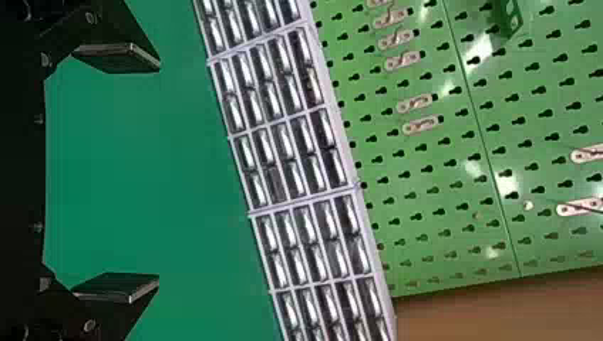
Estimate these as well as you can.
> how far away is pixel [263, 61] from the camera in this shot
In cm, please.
Estimated at 60.5 centimetres.
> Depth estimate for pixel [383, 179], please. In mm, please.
727 millimetres from the camera.
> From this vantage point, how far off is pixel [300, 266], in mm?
The camera is 612 millimetres from pixel [300, 266].
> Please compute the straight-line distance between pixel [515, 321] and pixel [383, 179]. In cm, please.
They're about 37.2 centimetres apart.
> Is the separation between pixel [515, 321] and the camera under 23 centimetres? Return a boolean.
false
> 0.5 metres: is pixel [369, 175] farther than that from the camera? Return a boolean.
true
